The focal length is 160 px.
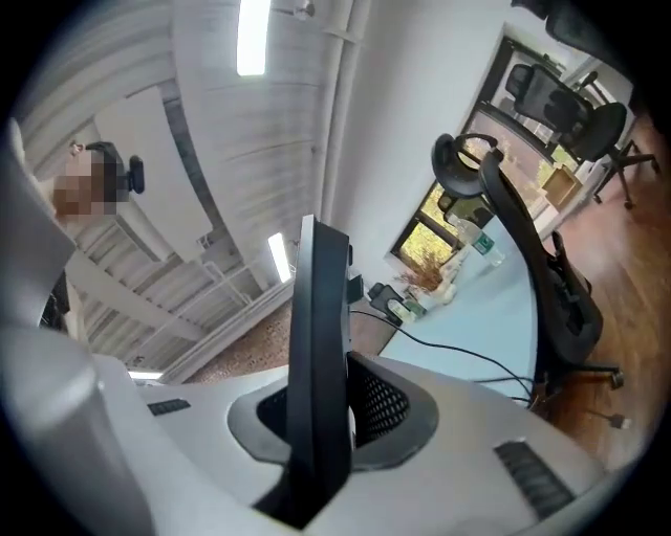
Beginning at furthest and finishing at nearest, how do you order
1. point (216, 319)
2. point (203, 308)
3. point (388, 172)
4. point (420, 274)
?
point (216, 319)
point (203, 308)
point (388, 172)
point (420, 274)

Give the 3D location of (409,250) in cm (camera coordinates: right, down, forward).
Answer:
(129.6, -36.1, 272.7)

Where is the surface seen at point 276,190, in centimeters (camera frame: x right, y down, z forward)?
(-93.1, -121.5, 214.7)

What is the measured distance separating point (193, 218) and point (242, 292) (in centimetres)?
218.0

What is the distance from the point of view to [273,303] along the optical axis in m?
3.43

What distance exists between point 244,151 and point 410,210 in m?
2.31

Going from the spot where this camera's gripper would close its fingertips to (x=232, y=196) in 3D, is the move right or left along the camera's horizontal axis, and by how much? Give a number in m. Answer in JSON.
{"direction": "left", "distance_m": 1.336}

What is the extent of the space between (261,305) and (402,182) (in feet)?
11.41

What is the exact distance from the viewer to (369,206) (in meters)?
2.55

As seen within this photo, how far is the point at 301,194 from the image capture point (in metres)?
2.57

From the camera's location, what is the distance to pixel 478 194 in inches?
10.18

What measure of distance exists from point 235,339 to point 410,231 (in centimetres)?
403.2

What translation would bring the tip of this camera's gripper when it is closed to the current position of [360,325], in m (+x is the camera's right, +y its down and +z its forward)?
(0.522, 1.229, 3.475)

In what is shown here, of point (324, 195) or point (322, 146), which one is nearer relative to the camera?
point (322, 146)

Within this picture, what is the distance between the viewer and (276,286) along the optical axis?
322.3cm

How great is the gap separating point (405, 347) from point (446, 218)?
5.432ft

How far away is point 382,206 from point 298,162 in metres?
1.47

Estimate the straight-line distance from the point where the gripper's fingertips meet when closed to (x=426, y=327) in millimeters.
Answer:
690

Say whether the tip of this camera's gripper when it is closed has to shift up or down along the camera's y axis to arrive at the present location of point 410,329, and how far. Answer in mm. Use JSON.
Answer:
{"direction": "down", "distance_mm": 267}

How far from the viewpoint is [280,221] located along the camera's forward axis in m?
2.66

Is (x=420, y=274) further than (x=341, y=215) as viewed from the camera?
No

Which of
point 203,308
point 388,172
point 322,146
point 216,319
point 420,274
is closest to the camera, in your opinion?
point 420,274

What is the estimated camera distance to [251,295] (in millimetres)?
3360

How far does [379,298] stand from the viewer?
2777 mm

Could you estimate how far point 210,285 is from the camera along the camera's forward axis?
91.03 inches

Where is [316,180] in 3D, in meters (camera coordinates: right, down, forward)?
(-0.295, -1.207, 1.943)
